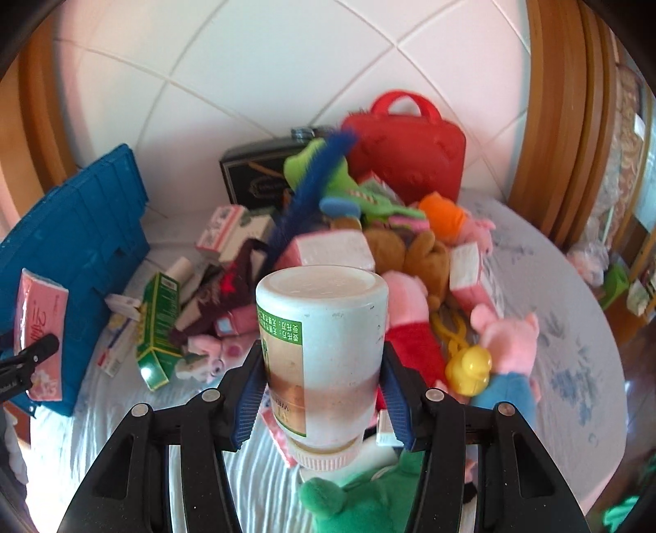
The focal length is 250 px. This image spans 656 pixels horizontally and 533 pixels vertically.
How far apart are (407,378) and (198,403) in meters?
0.074

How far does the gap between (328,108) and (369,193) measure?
0.342 meters

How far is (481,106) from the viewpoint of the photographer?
19.97 inches

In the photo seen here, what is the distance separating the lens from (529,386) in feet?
0.609

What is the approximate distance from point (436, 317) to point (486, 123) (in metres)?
0.660

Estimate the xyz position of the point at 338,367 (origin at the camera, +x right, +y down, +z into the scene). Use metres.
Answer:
(0.005, 0.030, 0.082)

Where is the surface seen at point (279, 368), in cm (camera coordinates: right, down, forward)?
(-1.6, 3.2, 8.8)

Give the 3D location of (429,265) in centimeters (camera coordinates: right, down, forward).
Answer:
(14.7, -2.1, 32.7)

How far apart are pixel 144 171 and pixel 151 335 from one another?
0.599m

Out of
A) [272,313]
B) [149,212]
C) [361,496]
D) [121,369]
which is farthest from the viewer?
[149,212]

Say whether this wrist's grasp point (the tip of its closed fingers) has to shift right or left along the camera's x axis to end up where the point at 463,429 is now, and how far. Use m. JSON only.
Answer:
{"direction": "right", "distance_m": 0.040}

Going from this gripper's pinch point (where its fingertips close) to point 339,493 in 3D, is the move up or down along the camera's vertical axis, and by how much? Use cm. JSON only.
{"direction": "down", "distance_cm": 13.5}

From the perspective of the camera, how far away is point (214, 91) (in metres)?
0.472

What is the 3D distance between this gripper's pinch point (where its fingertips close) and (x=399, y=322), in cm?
16.2

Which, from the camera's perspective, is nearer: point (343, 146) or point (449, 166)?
point (343, 146)

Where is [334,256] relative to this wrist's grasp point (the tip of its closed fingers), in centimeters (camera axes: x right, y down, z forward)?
(1.1, -6.1, 13.8)

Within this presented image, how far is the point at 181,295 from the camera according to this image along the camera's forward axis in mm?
453

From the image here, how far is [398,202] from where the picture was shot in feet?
1.698

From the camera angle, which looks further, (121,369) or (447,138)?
(447,138)

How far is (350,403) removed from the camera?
8.7 centimetres

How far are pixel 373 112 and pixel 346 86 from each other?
12.7cm

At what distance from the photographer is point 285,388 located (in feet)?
0.286

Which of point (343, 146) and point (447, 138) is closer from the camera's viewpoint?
point (343, 146)

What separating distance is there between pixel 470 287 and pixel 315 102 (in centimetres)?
56.1

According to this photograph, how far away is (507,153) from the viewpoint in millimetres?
603

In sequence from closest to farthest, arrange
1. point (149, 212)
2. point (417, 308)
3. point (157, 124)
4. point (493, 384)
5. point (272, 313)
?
point (272, 313)
point (493, 384)
point (417, 308)
point (157, 124)
point (149, 212)

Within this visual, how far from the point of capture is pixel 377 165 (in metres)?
0.497
